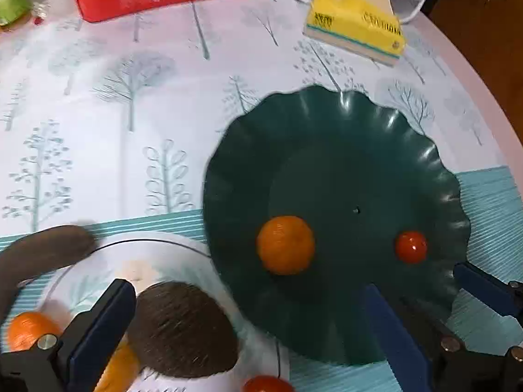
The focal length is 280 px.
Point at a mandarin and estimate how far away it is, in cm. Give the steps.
Pixel: (285, 244)
Edges: (285, 215), (285, 275)
Size in the image = 275 - 215 = 60 px
Actual size ~ 3.9 cm
Distance = focal length * actual size / size in the image = 280 * 3.9 / 60 = 18.2 cm
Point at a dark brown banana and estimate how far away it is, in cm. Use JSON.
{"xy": [30, 265], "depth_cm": 16.3}
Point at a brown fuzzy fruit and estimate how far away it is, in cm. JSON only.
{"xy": [183, 330], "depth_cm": 13.7}
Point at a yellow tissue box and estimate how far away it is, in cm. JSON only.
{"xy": [358, 25], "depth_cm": 28.7}
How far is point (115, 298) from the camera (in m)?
0.09
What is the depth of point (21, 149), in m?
0.23
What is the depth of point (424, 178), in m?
0.23
